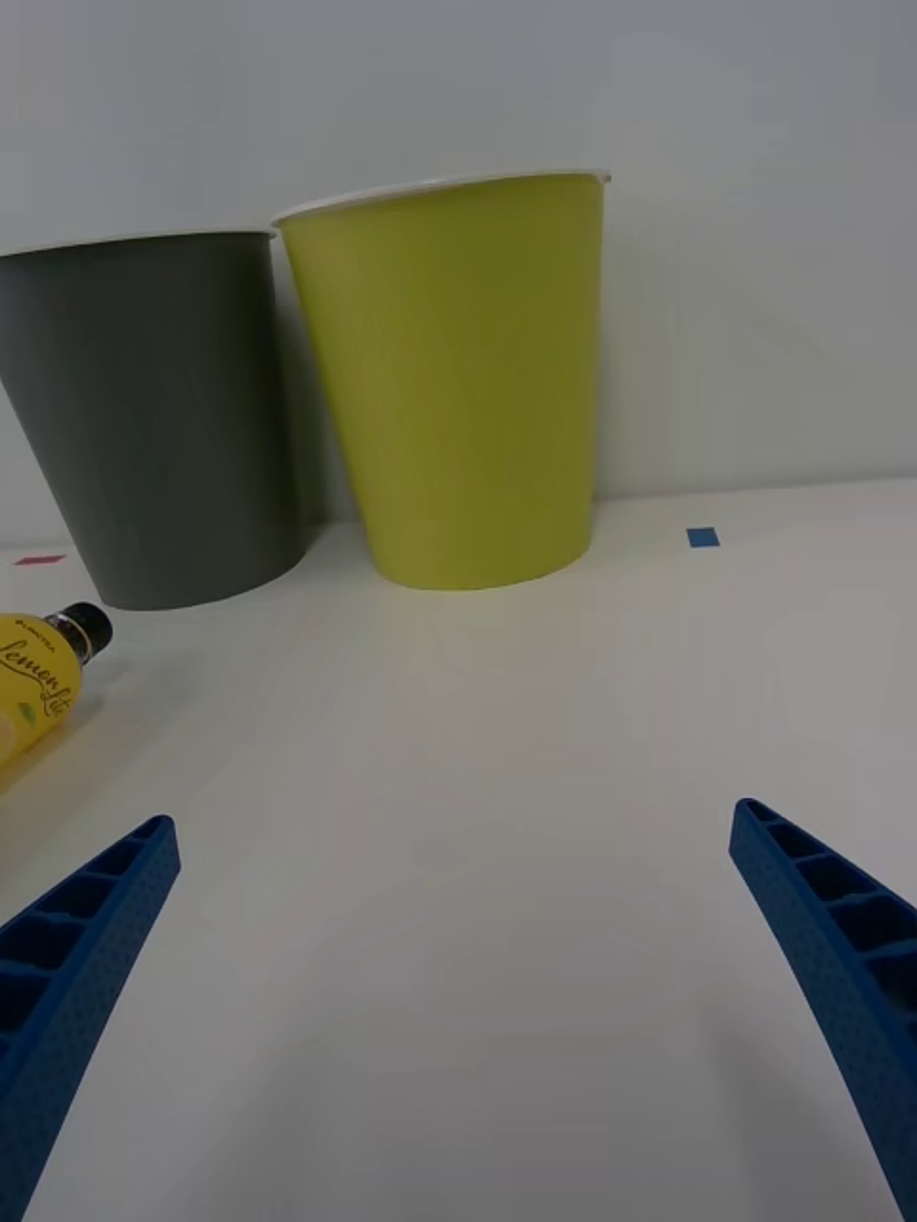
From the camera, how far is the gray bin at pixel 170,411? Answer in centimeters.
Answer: 46.5
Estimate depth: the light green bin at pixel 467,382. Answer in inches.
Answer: 16.7
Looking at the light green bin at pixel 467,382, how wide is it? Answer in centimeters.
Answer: 17.3
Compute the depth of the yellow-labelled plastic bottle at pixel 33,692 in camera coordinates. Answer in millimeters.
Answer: 345
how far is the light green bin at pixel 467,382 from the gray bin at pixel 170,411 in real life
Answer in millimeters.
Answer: 188
